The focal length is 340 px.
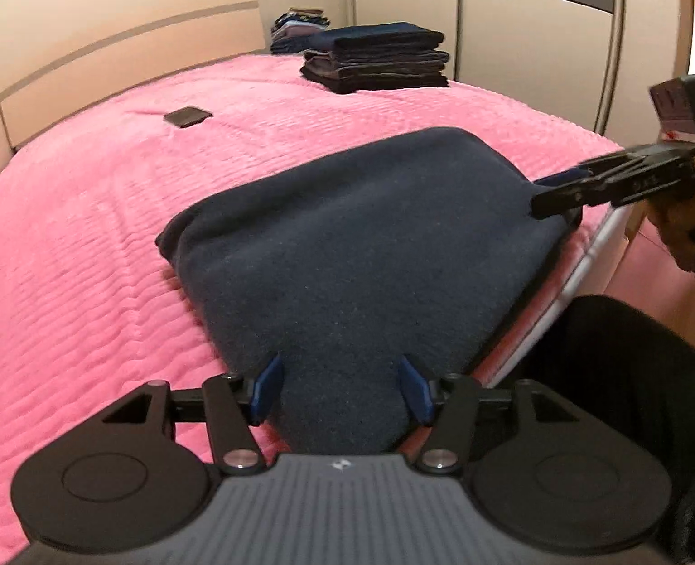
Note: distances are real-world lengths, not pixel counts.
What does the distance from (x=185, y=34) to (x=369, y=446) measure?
191.0 centimetres

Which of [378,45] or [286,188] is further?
[378,45]

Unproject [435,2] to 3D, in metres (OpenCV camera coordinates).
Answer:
(0.501, -1.573, 1.358)

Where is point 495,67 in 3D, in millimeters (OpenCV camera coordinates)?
(777, -1121, 1373)

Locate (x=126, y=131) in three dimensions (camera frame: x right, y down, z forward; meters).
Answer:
(-0.522, -0.357, 0.613)

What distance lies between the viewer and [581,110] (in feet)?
3.732

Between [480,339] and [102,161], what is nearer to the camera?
[480,339]

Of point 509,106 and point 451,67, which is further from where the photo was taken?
point 451,67

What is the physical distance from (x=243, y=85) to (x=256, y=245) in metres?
0.826

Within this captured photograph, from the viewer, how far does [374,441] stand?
131 mm

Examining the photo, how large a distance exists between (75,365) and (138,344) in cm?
6.7

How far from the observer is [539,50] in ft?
3.684

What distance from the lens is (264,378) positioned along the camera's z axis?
108 mm

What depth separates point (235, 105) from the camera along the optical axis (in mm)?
640

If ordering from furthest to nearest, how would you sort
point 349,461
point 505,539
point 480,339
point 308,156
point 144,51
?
point 144,51, point 308,156, point 480,339, point 349,461, point 505,539

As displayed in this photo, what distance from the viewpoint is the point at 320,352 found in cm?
15.5

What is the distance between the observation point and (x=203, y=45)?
4.311ft

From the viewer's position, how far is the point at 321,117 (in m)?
0.535

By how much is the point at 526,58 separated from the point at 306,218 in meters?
1.703

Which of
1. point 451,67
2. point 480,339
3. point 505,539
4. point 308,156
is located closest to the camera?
point 505,539

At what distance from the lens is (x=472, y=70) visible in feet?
4.875

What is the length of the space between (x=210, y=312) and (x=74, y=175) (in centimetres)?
57.8

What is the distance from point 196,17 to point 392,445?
1.938 meters
